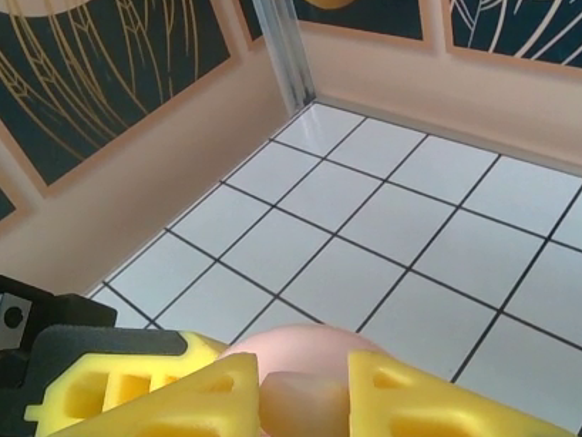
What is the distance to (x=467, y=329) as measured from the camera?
1.702 feet

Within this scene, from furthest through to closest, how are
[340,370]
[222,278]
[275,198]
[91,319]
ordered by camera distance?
[275,198] → [222,278] → [91,319] → [340,370]

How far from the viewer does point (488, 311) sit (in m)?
0.526

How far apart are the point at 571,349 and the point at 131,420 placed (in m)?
0.489

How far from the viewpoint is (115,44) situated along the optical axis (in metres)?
0.667

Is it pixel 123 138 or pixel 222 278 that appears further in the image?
pixel 123 138

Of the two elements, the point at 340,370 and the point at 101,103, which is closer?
the point at 340,370

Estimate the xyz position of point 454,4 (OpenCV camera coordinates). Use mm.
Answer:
(184, -240, 614)

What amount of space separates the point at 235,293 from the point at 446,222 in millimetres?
242

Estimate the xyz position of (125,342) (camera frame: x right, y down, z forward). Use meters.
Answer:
(-0.039, 0.029, 0.136)

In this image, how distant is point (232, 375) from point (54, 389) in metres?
0.070

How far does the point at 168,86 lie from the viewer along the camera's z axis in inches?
29.07

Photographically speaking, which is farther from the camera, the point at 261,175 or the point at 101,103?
the point at 261,175

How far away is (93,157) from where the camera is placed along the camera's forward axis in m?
0.697

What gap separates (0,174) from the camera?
0.624m

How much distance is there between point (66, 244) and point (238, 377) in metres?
0.674

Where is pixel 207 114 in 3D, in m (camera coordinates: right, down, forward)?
(-0.120, -0.149, 0.796)

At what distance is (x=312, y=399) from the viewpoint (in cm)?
9.2

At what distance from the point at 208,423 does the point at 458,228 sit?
565 millimetres

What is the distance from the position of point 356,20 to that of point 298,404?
28.02 inches

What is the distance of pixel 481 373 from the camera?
0.487 meters

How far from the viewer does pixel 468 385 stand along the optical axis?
1.584ft

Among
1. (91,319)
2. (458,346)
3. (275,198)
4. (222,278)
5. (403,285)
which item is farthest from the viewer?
(275,198)
